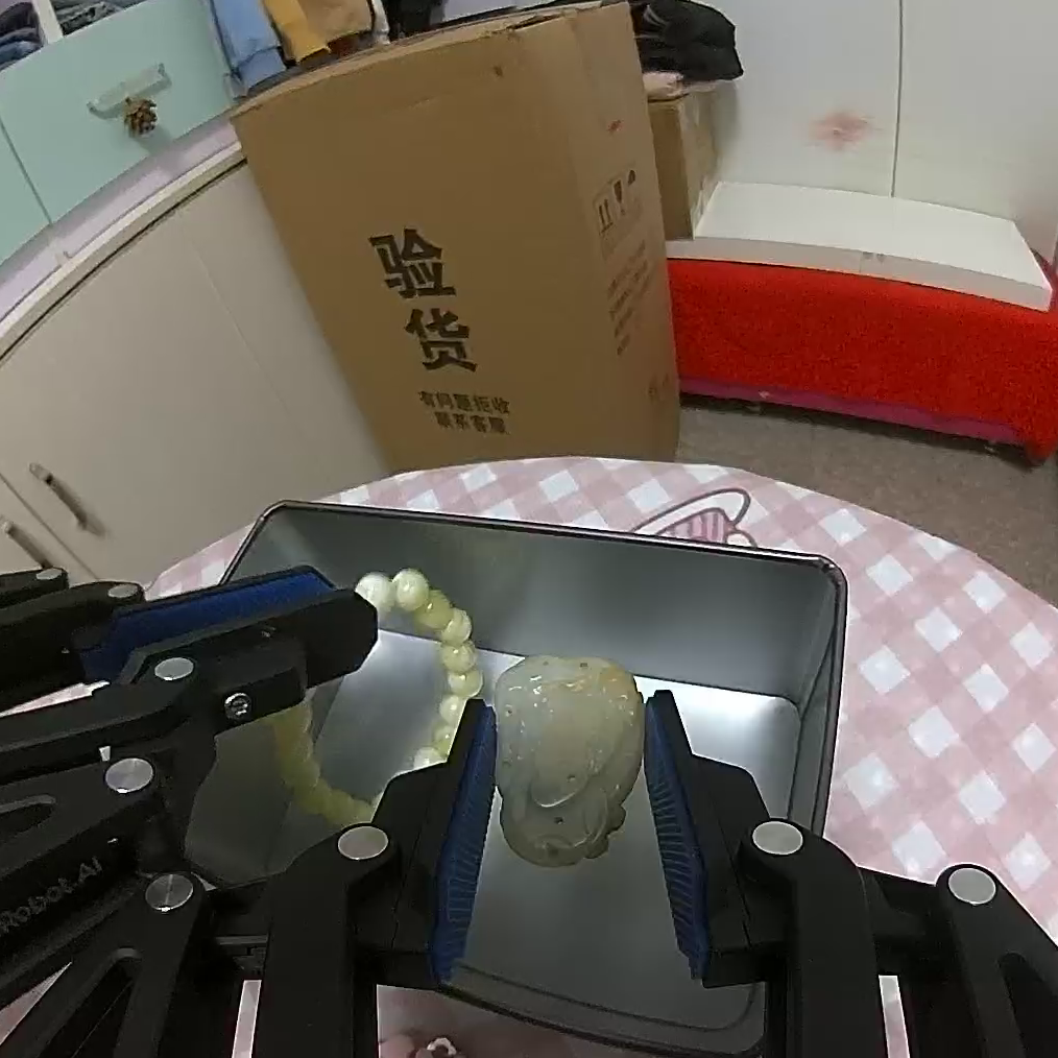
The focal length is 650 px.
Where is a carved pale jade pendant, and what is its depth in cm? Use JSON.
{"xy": [571, 755], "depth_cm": 11.6}
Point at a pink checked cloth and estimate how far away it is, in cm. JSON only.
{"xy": [972, 708], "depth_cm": 15.9}
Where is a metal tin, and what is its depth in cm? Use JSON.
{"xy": [821, 708], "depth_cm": 11.0}
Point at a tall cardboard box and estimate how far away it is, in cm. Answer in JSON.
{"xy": [493, 259], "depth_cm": 69.9}
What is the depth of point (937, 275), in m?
0.87
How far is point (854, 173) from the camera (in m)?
1.04
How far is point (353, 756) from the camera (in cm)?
18.5
